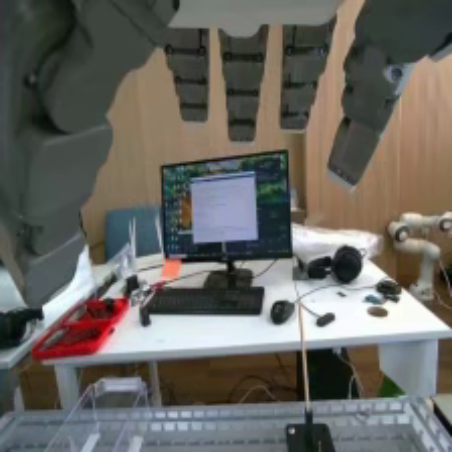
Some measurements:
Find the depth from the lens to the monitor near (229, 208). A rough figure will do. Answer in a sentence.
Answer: The distance from the camera to the monitor near (229, 208) is 113 centimeters.
